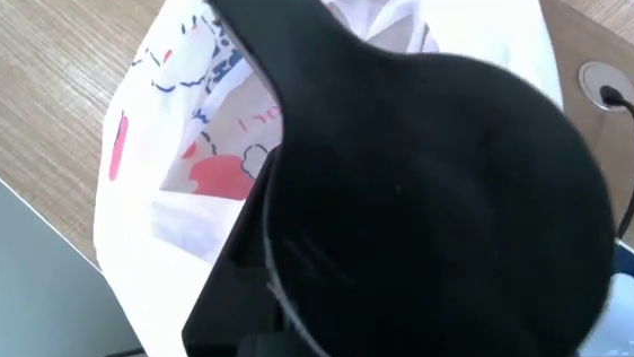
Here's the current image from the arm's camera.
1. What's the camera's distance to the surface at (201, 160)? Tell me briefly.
The camera is 23.9 centimeters from the surface at (201, 160).
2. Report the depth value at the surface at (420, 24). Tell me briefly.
32.3 centimeters from the camera.
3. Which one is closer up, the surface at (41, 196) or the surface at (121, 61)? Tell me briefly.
The surface at (41, 196) is the nearer one.
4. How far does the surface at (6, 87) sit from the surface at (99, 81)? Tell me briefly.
Around 6.3 centimeters.
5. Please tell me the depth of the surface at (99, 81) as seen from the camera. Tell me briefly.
About 28.3 centimeters from the camera.
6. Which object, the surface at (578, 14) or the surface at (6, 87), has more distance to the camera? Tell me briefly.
Probably the surface at (578, 14).
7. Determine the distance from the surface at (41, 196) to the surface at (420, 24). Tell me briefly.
approx 31.9 centimeters
